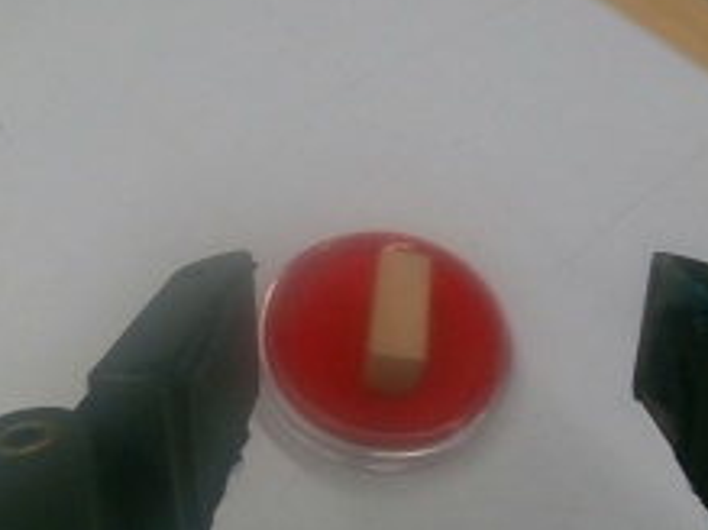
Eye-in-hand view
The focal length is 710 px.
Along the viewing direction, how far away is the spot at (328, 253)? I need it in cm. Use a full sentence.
Looking through the camera, the spot at (328, 253) is about 23.3 centimetres away.
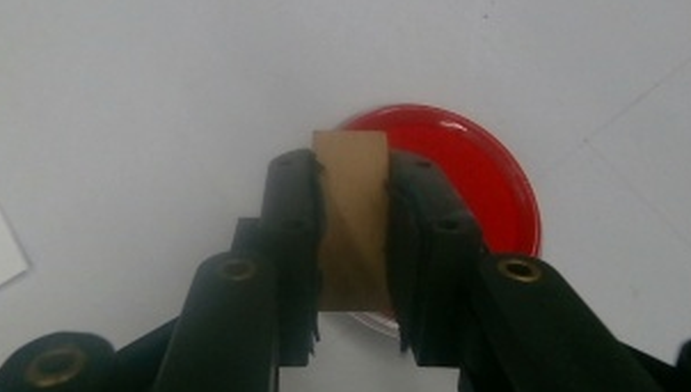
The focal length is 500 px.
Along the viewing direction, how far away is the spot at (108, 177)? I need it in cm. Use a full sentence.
Looking through the camera, the spot at (108, 177) is about 16.0 centimetres away.
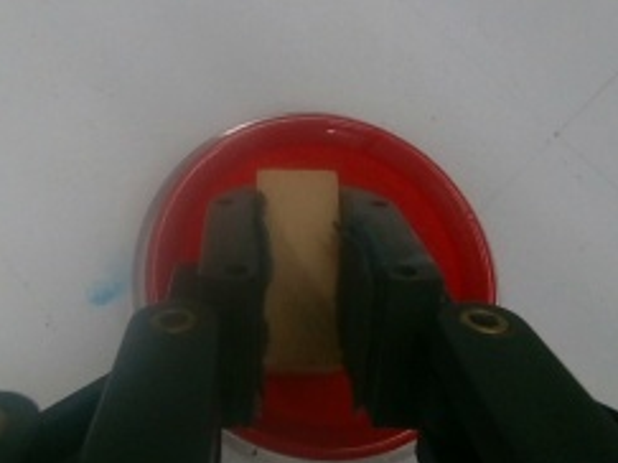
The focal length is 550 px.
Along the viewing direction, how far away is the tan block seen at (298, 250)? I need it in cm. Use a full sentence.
Looking through the camera, the tan block seen at (298, 250) is about 9.9 centimetres away.
